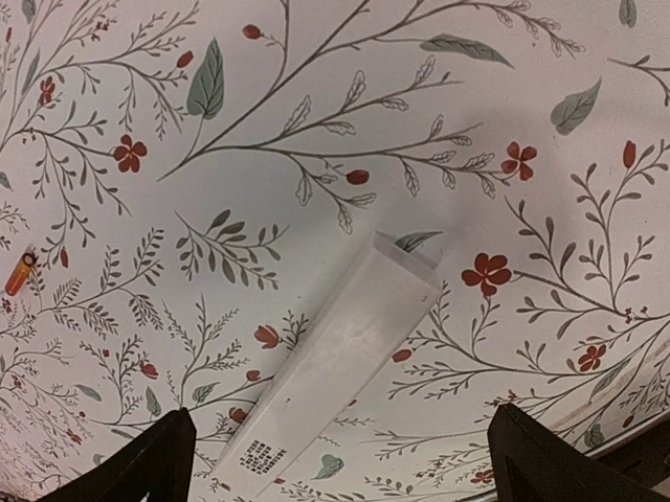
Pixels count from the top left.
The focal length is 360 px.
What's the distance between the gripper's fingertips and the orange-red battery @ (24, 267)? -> 212 millimetres
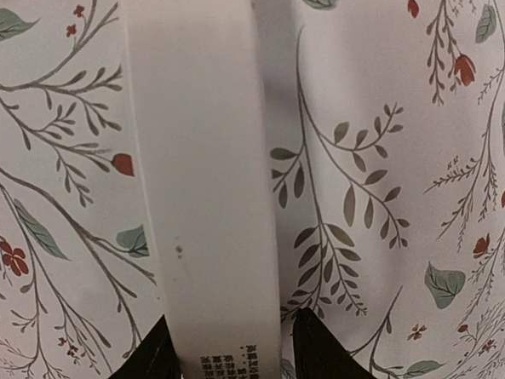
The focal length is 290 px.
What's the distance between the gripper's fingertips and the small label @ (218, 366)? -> 27 millimetres
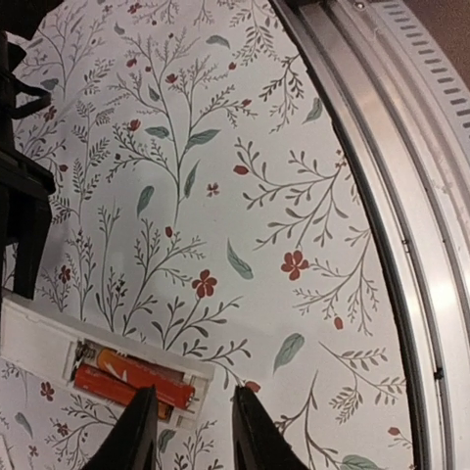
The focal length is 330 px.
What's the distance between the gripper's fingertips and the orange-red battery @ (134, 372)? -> 42 millimetres
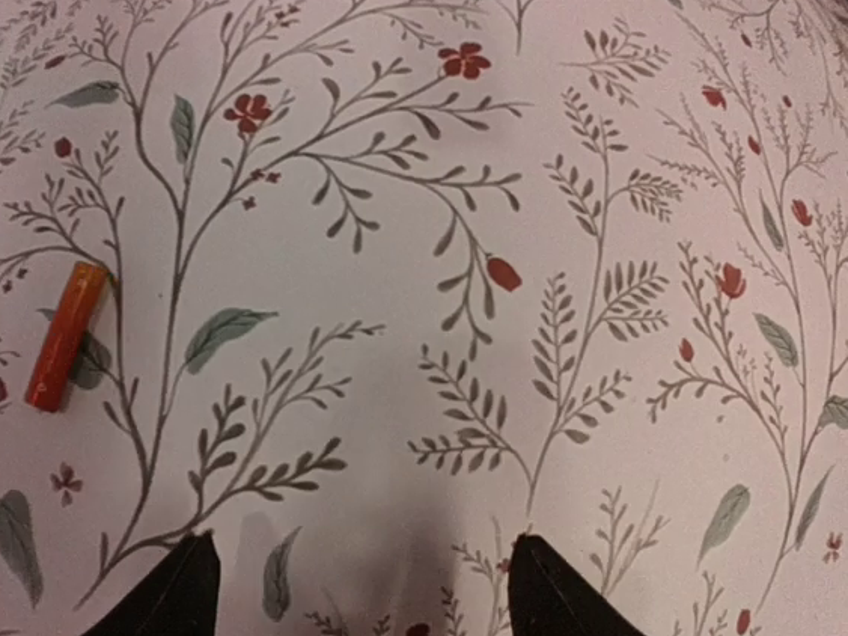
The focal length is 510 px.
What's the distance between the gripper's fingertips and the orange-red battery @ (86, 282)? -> 100 millimetres
